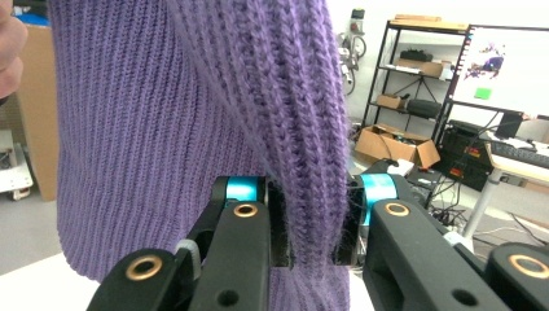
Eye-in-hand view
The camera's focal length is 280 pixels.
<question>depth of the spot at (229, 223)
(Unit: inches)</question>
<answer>Around 2.7 in</answer>
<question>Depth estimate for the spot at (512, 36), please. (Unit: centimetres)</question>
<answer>Around 121.7 cm</answer>
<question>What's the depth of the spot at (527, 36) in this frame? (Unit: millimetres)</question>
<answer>Around 1189 mm</answer>
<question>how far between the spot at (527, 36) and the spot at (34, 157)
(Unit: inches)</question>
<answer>Around 98.7 in</answer>
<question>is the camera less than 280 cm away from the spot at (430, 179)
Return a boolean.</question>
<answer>True</answer>
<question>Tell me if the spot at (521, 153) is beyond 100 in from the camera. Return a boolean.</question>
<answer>False</answer>
